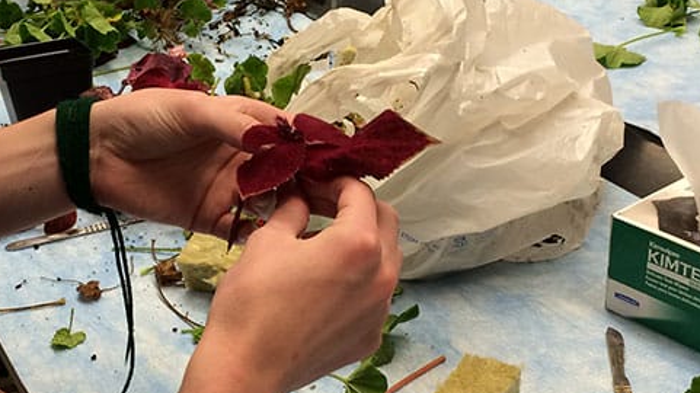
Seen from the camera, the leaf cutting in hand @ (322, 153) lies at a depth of 94.0 cm.
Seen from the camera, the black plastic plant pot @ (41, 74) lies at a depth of 134.2 cm.
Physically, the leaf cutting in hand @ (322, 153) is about 12.3 cm in length.
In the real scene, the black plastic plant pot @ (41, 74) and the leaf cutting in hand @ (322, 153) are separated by 46.9 cm, point to point.
